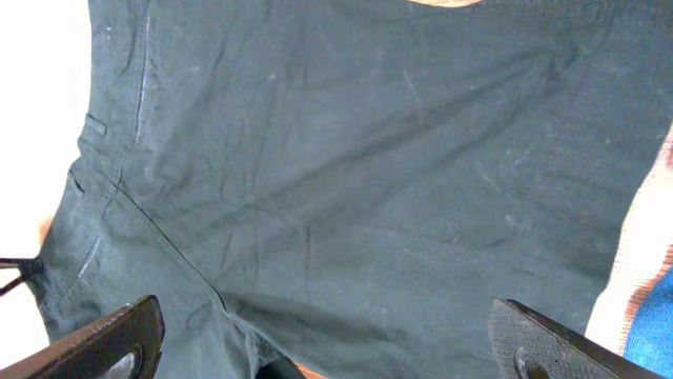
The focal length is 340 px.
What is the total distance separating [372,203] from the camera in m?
0.256

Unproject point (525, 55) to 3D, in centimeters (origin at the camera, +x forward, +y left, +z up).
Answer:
(20.9, -11.8, 8.2)

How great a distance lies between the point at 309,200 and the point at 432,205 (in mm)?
98

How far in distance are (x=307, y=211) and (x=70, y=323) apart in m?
0.393

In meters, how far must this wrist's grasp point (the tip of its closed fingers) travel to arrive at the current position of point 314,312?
0.199

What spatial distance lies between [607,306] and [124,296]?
447 mm

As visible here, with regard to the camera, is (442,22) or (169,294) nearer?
(442,22)

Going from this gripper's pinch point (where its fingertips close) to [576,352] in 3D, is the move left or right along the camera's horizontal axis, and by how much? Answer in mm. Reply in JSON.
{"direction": "right", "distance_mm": 46}

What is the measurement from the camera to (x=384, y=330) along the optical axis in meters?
0.256

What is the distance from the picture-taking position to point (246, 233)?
309mm

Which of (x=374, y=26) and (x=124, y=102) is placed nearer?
(x=374, y=26)

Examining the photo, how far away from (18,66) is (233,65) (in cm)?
38.7

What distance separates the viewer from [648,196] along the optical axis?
187 millimetres

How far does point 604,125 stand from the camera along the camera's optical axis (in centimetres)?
19.3

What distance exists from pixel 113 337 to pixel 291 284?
223mm

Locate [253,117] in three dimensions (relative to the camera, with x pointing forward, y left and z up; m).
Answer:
(0.299, 0.070, 0.062)

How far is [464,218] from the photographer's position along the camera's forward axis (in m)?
0.228

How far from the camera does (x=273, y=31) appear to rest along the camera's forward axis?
0.285 metres

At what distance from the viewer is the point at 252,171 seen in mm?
302

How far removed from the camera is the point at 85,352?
65 mm

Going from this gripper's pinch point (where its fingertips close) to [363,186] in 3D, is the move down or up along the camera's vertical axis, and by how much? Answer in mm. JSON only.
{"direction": "up", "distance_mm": 36}

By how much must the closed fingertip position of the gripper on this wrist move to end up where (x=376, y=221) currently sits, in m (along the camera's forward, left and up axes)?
(0.160, -0.033, 0.010)

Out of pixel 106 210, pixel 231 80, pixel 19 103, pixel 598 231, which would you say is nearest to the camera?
pixel 598 231

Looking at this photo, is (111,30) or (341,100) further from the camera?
(111,30)

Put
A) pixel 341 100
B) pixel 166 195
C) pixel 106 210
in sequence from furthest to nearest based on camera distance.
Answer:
1. pixel 106 210
2. pixel 166 195
3. pixel 341 100

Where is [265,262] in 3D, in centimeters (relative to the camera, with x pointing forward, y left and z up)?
(30.1, 6.0, -6.5)

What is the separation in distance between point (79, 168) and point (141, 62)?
0.546 ft
